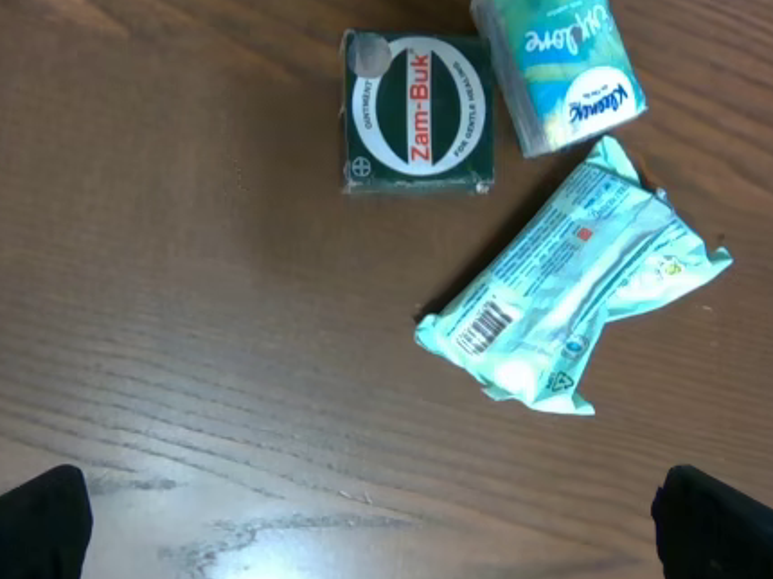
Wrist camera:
> In the camera's view, which direction should the gripper travel to get farther from the barcode, right or left?
A: left
B: right
A
> If I pad the canvas so the green packet at (606, 256) ends up centred, which side needs no padding, left or right?
A: right
B: left
B
